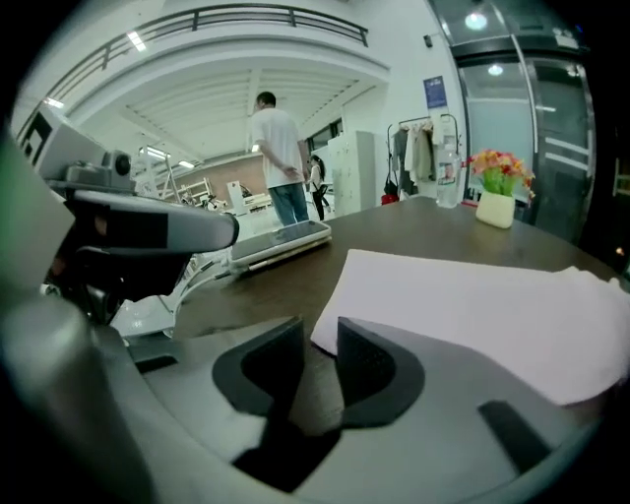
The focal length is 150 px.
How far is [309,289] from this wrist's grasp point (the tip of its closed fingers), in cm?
6.3

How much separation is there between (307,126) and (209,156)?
12.709ft

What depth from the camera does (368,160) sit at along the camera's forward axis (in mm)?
2460

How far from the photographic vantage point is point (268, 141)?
108.1 centimetres

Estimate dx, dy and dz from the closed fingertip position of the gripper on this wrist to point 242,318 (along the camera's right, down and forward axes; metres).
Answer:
(-0.073, 0.024, 0.035)

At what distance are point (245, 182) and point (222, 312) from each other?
6973mm

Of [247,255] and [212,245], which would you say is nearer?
[212,245]

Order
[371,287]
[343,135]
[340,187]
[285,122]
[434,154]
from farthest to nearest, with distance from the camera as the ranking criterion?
[340,187]
[343,135]
[434,154]
[285,122]
[371,287]

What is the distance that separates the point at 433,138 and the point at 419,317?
2176 mm

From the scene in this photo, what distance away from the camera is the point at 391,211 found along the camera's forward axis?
39.4 centimetres

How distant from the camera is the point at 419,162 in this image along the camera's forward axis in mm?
1403

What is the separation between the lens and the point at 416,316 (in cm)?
11.3

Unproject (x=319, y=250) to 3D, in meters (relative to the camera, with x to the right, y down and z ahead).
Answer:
(0.004, 0.006, 0.248)

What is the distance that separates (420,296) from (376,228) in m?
0.191

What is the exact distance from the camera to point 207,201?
13.172 feet

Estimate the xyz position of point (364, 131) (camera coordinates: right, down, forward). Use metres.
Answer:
(0.931, -2.275, 2.406)

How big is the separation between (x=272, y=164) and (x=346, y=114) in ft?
9.061

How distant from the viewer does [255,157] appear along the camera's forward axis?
555.5 centimetres

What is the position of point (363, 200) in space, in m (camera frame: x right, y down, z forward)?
(0.908, -0.917, 2.757)

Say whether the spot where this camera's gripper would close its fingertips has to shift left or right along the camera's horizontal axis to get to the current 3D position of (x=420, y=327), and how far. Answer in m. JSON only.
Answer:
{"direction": "right", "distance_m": 0.096}

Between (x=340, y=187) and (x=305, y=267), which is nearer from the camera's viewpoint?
(x=305, y=267)

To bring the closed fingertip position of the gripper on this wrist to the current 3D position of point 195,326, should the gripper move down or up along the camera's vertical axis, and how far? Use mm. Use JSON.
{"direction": "down", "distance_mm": 37}

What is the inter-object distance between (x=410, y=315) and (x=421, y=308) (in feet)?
0.049

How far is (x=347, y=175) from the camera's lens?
107.86 inches

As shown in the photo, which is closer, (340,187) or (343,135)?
(343,135)

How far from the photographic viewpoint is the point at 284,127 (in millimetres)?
1113

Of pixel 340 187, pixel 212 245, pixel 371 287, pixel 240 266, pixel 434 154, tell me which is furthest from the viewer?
pixel 340 187
